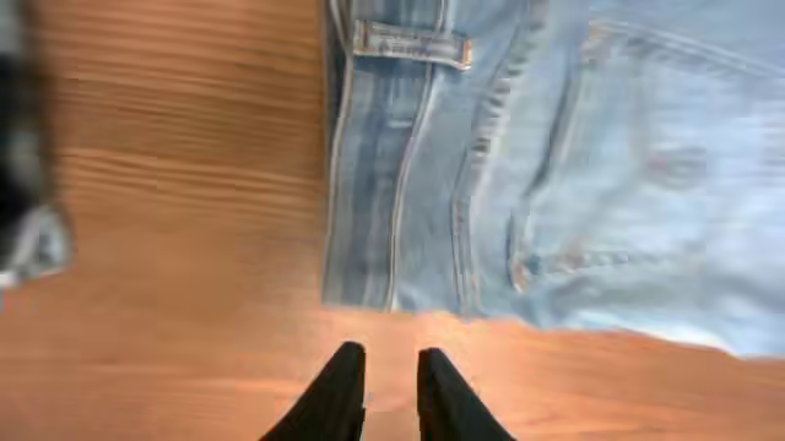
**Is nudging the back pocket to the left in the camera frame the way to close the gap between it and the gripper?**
yes

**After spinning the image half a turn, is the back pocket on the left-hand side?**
yes

